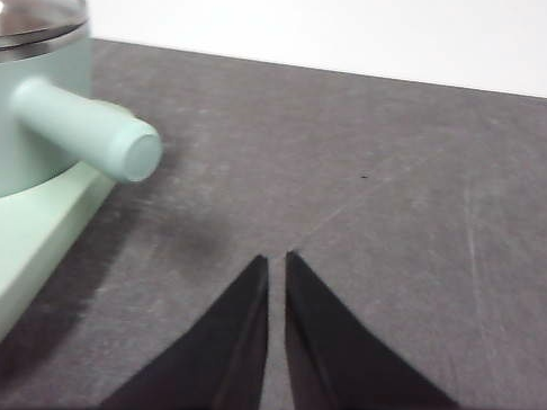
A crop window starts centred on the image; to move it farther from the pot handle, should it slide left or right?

right

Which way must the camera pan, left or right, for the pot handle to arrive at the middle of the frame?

left

